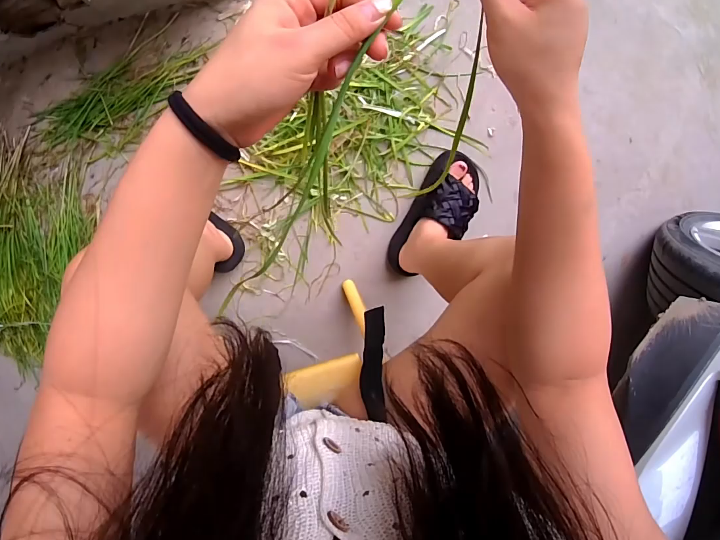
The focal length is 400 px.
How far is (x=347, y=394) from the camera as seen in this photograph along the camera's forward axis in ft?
1.822

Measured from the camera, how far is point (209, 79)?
17.0cm

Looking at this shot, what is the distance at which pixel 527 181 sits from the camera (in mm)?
243

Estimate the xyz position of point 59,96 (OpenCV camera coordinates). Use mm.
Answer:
(-579, -339, 572)

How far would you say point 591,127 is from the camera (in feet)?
2.516

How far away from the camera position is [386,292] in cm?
81.3

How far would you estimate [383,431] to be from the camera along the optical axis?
364mm

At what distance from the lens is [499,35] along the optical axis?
0.621ft

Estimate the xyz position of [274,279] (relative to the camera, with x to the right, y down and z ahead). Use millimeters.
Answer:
(-166, 20, 769)

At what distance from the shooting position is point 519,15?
6.97 inches

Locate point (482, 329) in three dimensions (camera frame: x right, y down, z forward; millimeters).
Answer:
(106, 51, 332)

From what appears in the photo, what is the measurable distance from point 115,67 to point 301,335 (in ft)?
2.118

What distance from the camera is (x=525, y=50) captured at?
18.4 centimetres
